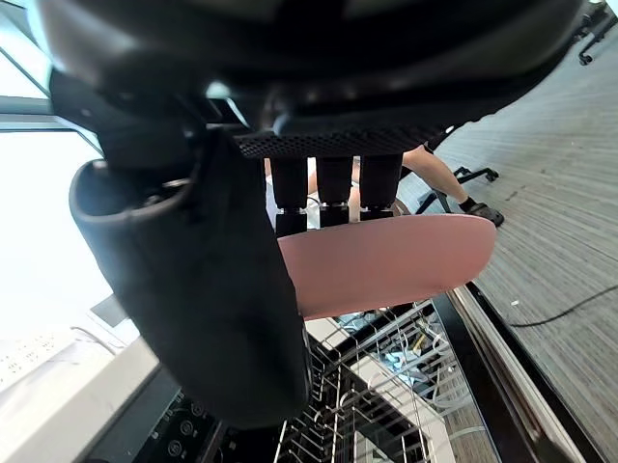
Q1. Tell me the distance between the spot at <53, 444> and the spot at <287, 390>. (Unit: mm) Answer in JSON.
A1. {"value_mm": 288}

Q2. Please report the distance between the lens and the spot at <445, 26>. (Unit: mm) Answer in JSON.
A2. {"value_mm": 40}

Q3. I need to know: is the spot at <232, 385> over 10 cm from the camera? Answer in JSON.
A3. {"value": false}

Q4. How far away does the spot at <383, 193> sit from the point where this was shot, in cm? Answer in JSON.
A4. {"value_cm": 12.3}

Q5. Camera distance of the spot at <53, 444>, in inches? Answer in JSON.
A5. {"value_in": 9.2}

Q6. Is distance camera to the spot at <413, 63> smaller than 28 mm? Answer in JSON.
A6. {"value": false}

